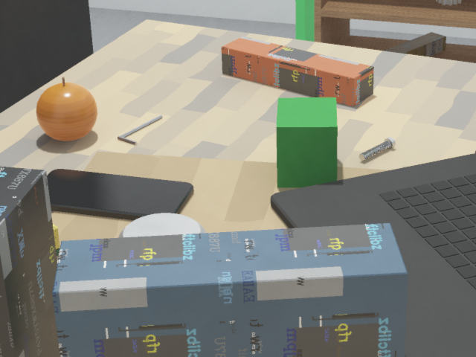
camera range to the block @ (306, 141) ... 45.1 in
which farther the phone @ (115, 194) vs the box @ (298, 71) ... the box
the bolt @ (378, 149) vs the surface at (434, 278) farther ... the bolt @ (378, 149)
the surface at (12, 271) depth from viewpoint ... 31.2 in
